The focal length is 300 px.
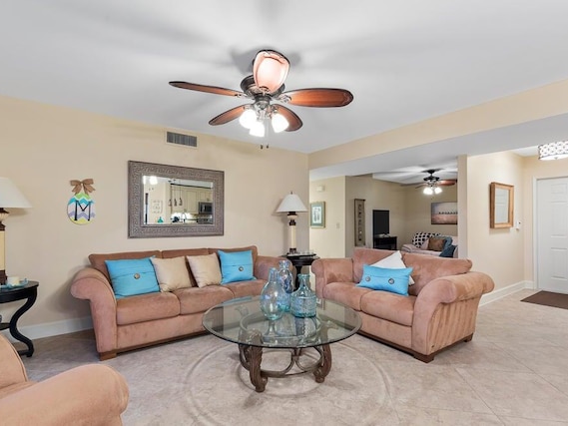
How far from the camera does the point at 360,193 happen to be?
710 cm

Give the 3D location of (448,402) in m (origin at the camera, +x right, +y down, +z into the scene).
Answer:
(1.10, 1.26, 2.04)

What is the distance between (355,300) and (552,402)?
1585 millimetres

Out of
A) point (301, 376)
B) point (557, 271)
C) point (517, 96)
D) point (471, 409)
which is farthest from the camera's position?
point (557, 271)

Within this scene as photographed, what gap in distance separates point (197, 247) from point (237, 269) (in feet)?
2.57

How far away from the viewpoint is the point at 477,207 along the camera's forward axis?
14.3ft

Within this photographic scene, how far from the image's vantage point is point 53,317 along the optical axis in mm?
3175

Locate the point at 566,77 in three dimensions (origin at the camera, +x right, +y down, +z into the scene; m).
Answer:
(2.32, -1.12, 2.54)

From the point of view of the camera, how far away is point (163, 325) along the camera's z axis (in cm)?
286

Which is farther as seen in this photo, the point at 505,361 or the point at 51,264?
the point at 51,264

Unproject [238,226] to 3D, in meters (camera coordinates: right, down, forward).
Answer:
(-0.68, 0.21, 4.50)

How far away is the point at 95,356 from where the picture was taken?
8.80ft

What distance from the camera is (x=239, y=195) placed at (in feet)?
14.8

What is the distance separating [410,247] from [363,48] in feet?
20.6

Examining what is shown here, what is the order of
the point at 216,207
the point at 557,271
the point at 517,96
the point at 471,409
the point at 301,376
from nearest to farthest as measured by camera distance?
1. the point at 471,409
2. the point at 301,376
3. the point at 517,96
4. the point at 216,207
5. the point at 557,271

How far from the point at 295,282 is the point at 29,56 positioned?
3.96 metres

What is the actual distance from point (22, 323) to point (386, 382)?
350cm

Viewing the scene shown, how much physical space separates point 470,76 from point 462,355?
2.42 meters

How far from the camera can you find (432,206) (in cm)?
811

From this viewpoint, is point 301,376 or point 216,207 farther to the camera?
point 216,207

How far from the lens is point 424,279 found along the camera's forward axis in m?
3.23

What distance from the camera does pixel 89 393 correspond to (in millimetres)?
946

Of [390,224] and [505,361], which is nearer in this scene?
[505,361]
